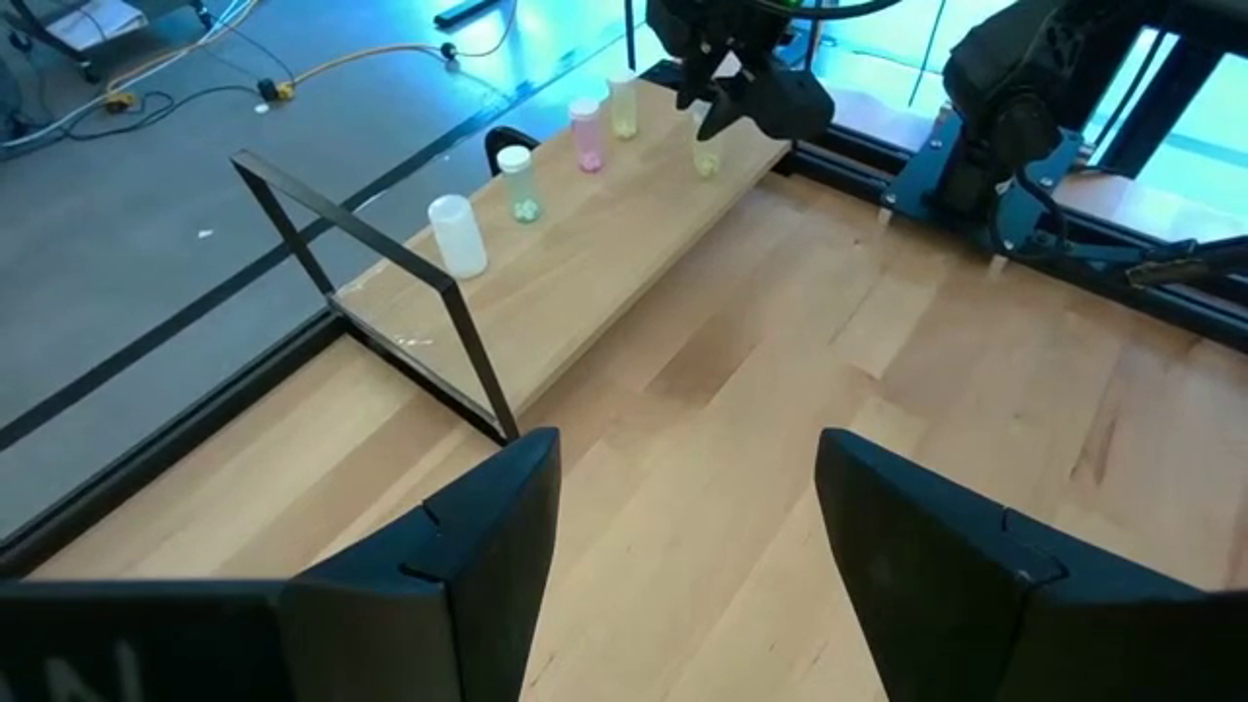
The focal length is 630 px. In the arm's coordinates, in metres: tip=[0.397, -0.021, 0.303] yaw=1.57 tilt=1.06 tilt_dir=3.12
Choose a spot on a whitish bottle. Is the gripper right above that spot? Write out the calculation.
Whitish bottle: at (455, 233)
Spot straight below the gripper: below the image
Gap right in the image ≈ -0.137 m
Gap up in the image ≈ 0.325 m
Image right, in the arm's axes = (cos(yaw), sin(yaw)) = (cos(1.57), sin(1.57)) = (0.001, 1.000)
Image up, in the arm's axes = (-sin(yaw), cos(yaw)) = (-1.000, 0.001)
Move = gap right · image right + gap up · image up = -0.137 · (0.001, 1.000) + 0.325 · (-1.000, 0.001) = (-0.325, -0.137) m
Target = tip + move = (0.397, -0.021) + (-0.325, -0.137) = (0.072, -0.158) m
Length of the move = √((-0.325)² + (-0.137)²) = 0.353 m
Lined up (within 0.02 m)? 0.353 ≥ 0.02, so no
